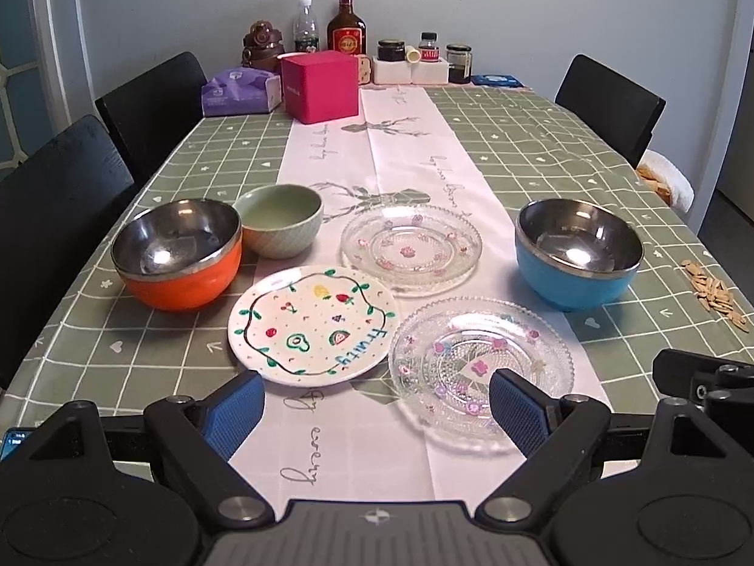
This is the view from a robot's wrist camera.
> Not the length, the width: how wide is the white plate in centimetres? Round it. Format: JSON
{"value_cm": 15}
> Straight-line distance, the tabletop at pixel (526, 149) to the white plate at pixel (312, 333) in centimetres? Round it. Format: JSON
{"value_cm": 54}
> Seen from the camera, which is farther off, the tabletop or the white plate? Format: JSON
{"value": "tabletop"}
> What's the camera's distance to the pale runner in centimetres? Round it. Format: JSON
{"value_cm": 72}
